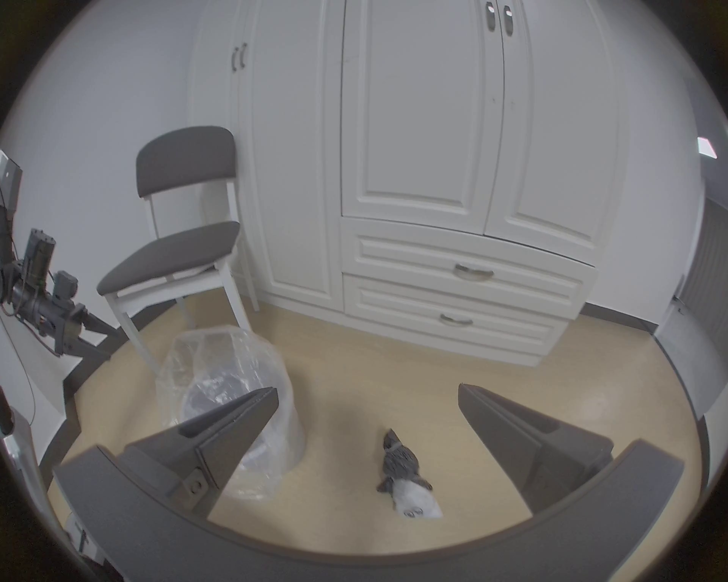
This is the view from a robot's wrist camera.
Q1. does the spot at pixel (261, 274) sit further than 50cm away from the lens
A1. Yep

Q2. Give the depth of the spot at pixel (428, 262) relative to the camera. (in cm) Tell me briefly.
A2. Seen from the camera, the spot at pixel (428, 262) lies at a depth of 52.9cm.

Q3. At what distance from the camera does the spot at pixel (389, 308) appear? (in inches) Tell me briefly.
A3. The spot at pixel (389, 308) is at a depth of 26.7in.

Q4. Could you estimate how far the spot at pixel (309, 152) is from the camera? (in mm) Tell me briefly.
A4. The z-distance from the camera to the spot at pixel (309, 152) is 484mm.

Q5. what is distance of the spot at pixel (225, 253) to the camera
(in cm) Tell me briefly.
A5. Seen from the camera, the spot at pixel (225, 253) lies at a depth of 37.5cm.

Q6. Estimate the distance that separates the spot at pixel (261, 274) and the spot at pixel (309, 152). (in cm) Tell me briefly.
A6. The distance of the spot at pixel (261, 274) from the spot at pixel (309, 152) is about 54.8cm.

